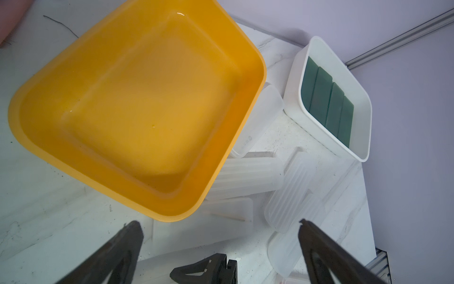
camera to the yellow box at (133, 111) distance pls
Measure in cm. Answer: 28.1
What horizontal-and-vertical displacement aligns the gripper with the yellow box in cm? Count left and up as positive. Answer: [15.9, 0.2]
